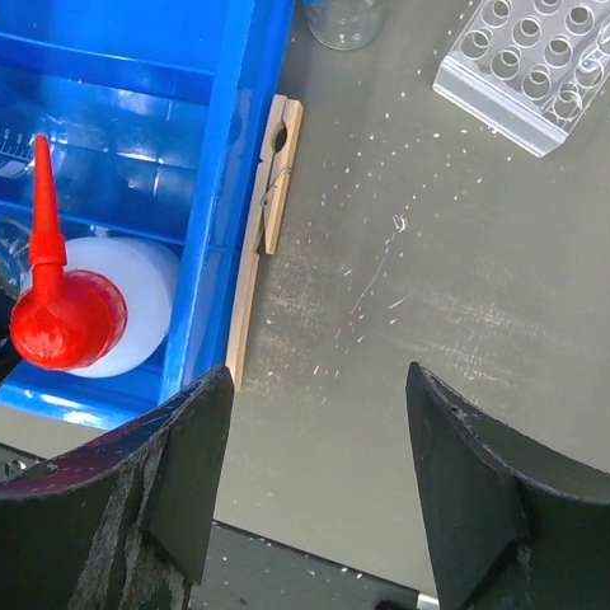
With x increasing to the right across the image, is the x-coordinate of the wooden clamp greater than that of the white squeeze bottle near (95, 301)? yes
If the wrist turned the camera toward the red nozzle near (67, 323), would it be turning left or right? left
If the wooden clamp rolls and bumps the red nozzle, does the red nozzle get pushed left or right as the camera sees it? left
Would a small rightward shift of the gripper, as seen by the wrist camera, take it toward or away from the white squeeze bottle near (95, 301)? away from
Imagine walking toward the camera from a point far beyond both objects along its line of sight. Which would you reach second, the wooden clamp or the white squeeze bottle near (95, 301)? the white squeeze bottle
